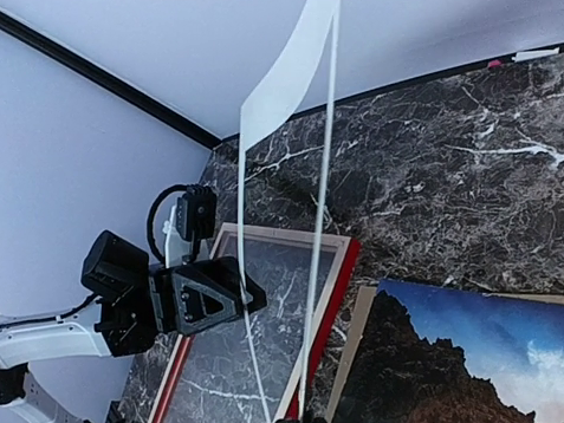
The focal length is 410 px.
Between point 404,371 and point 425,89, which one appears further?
point 425,89

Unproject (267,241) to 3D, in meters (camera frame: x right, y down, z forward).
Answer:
(-0.023, 0.048, 0.649)

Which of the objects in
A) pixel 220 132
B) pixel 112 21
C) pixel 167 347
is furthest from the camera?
pixel 220 132

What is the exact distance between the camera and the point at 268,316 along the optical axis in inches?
22.19

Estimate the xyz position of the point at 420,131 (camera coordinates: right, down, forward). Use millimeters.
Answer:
(177, -104, 494)

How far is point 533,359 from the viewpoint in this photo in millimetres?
270

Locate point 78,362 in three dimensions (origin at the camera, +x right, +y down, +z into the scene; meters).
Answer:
(-0.488, 0.352, 0.837)

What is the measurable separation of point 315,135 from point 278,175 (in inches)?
3.80

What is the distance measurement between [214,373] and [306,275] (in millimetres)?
229

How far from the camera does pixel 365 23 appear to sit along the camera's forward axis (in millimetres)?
503

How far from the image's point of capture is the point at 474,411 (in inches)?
11.35

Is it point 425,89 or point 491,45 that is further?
point 425,89

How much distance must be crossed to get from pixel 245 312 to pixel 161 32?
0.565m

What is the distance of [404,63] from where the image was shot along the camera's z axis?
546mm

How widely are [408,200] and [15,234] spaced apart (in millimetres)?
811

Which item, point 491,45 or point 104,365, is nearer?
point 491,45

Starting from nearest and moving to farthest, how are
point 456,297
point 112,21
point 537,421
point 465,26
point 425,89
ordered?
point 537,421 < point 456,297 < point 465,26 < point 425,89 < point 112,21

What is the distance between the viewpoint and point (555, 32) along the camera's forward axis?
375 mm

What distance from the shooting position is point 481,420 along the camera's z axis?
28.0 centimetres

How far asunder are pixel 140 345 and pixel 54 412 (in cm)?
28.3

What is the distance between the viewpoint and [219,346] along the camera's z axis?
0.625 metres

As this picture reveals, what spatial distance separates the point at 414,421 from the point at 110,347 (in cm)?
34.9

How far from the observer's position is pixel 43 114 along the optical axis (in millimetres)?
817
